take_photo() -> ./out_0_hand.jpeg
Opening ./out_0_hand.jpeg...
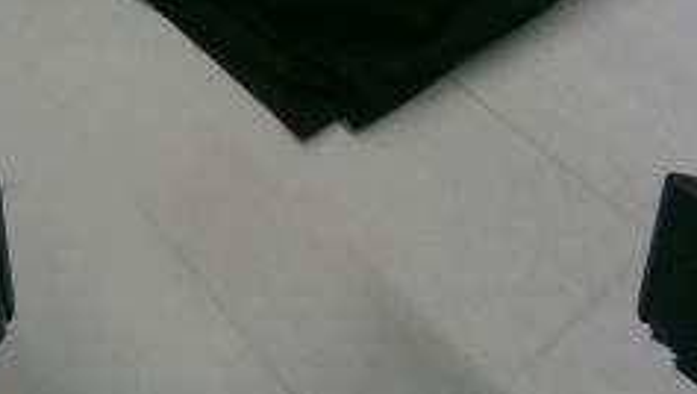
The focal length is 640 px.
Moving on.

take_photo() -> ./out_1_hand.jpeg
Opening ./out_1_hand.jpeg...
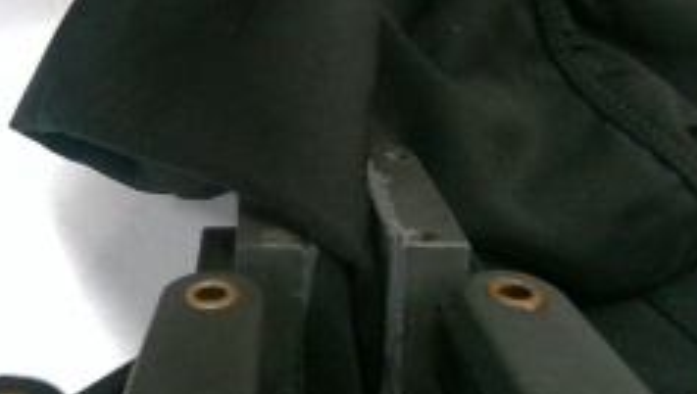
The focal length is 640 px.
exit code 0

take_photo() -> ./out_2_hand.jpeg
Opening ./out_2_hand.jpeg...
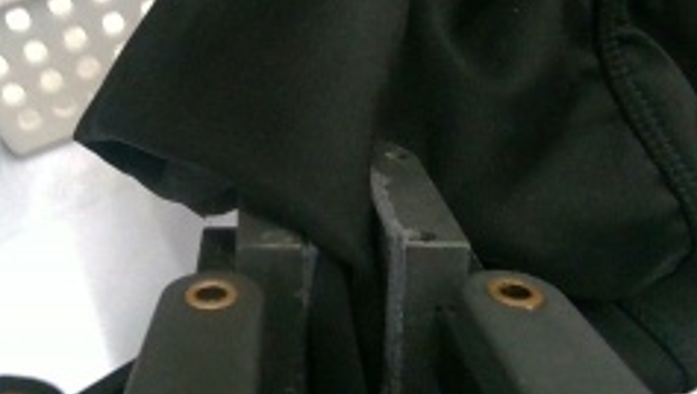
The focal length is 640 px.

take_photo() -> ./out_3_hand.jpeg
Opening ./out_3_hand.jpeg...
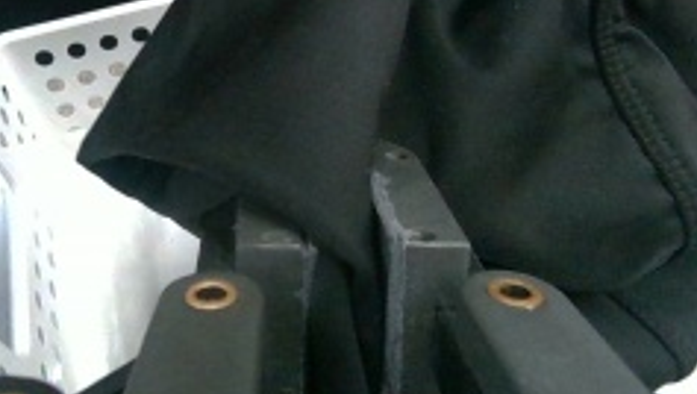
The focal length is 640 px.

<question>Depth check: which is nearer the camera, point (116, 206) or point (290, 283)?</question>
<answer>point (290, 283)</answer>
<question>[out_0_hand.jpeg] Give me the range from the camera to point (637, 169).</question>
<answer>6.9 inches</answer>
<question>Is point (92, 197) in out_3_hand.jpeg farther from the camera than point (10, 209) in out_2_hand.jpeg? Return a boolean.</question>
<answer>true</answer>
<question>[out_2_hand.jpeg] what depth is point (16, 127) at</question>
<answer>9.2 inches</answer>
